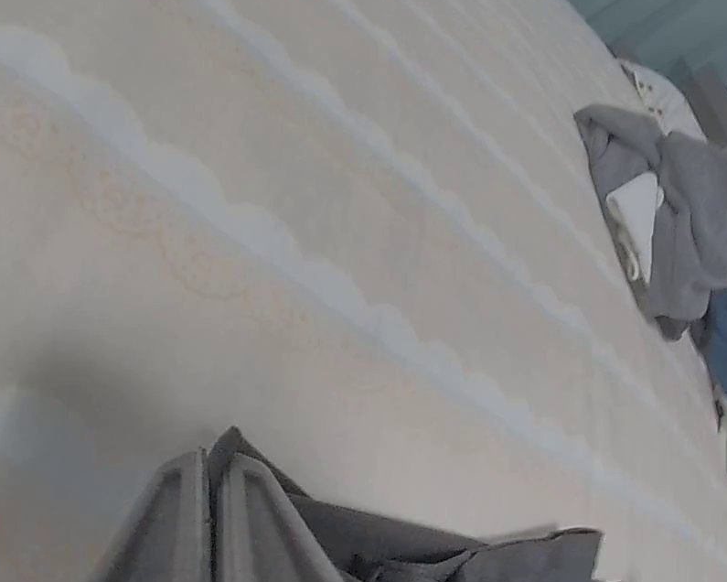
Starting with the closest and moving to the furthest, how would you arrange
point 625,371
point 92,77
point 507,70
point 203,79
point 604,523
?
point 92,77, point 203,79, point 604,523, point 625,371, point 507,70

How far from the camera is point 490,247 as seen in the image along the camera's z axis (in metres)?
0.236

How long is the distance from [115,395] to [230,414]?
30 mm

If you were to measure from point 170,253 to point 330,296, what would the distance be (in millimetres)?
54

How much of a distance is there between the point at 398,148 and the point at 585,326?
0.576 feet

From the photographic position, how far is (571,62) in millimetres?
628

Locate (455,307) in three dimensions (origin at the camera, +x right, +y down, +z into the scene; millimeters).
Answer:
(37, 7, 198)

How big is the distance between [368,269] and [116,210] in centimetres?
8.8

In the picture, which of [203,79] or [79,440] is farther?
[203,79]

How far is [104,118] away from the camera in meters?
0.108

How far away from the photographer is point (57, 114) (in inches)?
3.86

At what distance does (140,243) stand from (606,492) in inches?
11.07

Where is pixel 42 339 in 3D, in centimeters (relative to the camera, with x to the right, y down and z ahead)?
(-6.6, 1.2, 8.5)

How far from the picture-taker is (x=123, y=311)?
0.100 metres

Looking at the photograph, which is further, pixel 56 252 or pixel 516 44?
pixel 516 44

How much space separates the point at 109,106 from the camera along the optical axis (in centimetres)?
11.0

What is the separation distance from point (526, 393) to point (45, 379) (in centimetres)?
19.7

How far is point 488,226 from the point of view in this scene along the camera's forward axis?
0.242 metres

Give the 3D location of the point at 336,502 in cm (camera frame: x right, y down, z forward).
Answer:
(-0.5, 5.9, 13.1)

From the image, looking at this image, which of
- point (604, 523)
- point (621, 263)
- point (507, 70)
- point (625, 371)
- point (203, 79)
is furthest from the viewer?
point (621, 263)

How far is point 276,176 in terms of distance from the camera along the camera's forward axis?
14.8 cm

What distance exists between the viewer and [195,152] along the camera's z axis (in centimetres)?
12.7

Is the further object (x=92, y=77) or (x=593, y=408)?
(x=593, y=408)
